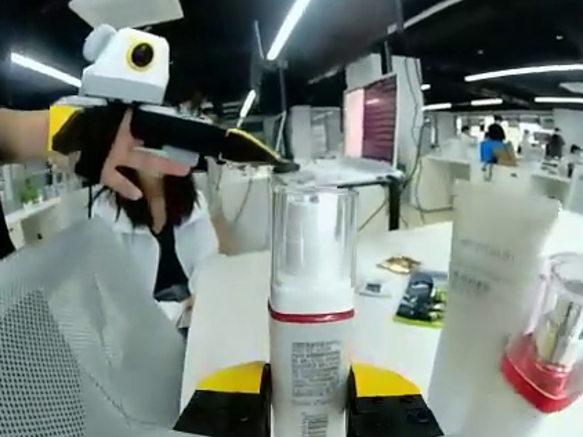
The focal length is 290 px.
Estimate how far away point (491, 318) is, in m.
0.108
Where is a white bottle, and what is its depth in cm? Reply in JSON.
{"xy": [312, 220], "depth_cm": 8.5}
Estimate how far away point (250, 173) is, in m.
1.900
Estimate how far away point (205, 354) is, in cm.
28.5
